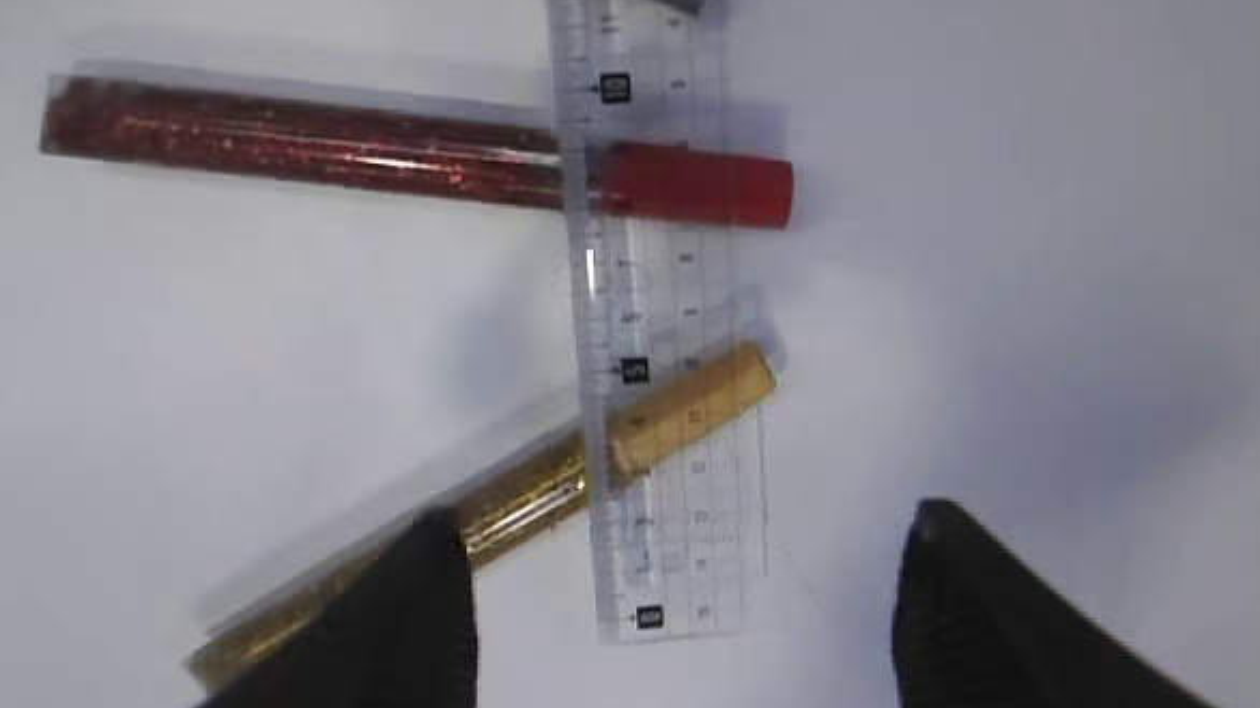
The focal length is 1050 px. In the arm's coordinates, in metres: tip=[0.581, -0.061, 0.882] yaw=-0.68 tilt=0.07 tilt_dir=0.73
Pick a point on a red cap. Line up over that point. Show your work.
Red cap: pixel (656, 181)
Going straight down, the gripper lands at: (669, 288)
Gap right in the image ~ -0.002 m
Gap up in the image ~ 0.023 m
Image right, in the arm's axes = (cos(yaw), sin(yaw)) = (cos(-0.68), sin(-0.68)) = (0.778, -0.629)
Image up, in the arm's axes = (-sin(yaw), cos(yaw)) = (0.629, 0.778)
Move = gap right * image right + gap up * image up = -0.002 * (0.778, -0.629) + 0.023 * (0.629, 0.778) = (0.013, 0.019) m
New position = tip + move = (0.581, -0.061) + (0.013, 0.019) = (0.594, -0.042) m
Distance to move = sqrt(0.013**2 + 0.019**2) = 0.023 m
Already lined up (within 0.02 m)? 0.023 >= 0.02, so no
